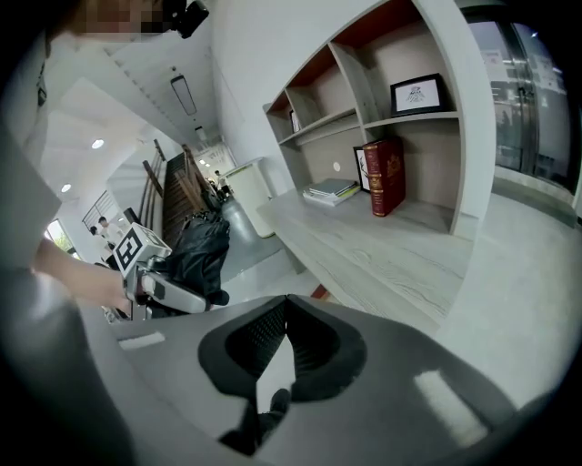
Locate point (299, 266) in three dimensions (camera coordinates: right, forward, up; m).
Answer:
(0.104, 1.255, -0.337)

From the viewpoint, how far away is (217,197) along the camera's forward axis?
15.092 ft

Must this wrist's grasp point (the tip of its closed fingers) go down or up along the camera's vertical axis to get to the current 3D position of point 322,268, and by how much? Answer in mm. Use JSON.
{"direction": "down", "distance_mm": 54}

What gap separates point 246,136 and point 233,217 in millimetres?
1695

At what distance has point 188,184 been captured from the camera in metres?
2.335

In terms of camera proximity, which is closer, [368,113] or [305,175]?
[368,113]

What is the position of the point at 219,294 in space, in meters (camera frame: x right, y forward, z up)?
(-0.116, 0.204, -0.108)

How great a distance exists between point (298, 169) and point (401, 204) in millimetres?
753

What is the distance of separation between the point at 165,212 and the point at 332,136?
474.9 cm

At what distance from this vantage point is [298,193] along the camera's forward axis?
0.974 metres

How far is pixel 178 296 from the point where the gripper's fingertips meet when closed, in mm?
141

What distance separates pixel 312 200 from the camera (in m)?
0.780

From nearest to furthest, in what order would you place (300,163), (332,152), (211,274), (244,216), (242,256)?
(211,274), (332,152), (300,163), (242,256), (244,216)

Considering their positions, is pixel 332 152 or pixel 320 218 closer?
pixel 320 218

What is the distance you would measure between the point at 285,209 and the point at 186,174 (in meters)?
3.273

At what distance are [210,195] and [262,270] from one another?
374.9 centimetres

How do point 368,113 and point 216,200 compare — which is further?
point 216,200

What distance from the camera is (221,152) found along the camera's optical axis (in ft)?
13.606

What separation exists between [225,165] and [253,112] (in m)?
3.832

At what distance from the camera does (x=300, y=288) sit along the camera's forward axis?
1.160m

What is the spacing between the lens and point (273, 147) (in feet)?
4.363

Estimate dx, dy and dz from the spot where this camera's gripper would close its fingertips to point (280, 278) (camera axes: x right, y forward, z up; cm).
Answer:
(-7.4, 123.9, -43.3)

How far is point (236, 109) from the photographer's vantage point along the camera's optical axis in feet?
5.019

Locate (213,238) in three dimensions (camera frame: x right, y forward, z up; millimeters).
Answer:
(-120, 202, -14)

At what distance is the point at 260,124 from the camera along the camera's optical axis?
48.88 inches

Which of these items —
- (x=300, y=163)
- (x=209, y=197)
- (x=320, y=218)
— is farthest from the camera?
(x=209, y=197)

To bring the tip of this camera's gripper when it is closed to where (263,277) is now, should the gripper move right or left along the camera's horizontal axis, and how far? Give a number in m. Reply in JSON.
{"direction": "left", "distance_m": 0.245}
